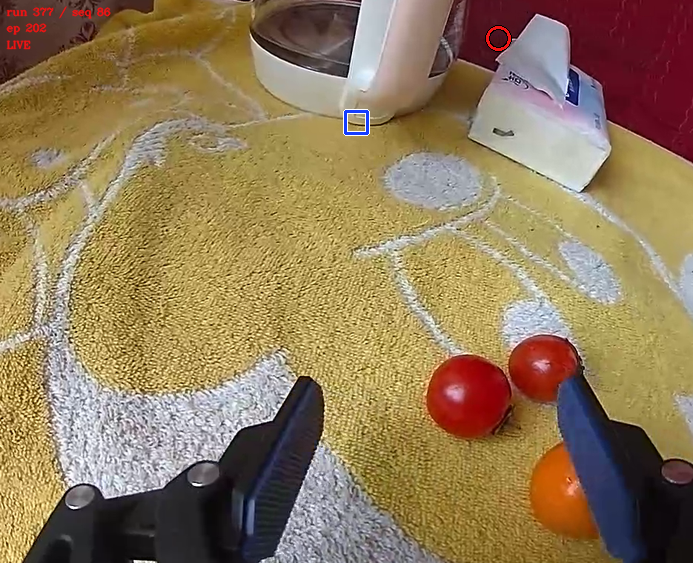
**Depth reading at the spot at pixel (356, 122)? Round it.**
roughly 11 inches

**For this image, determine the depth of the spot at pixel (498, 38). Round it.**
roughly 27 inches

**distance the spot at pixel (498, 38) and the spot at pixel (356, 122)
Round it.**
roughly 23 inches

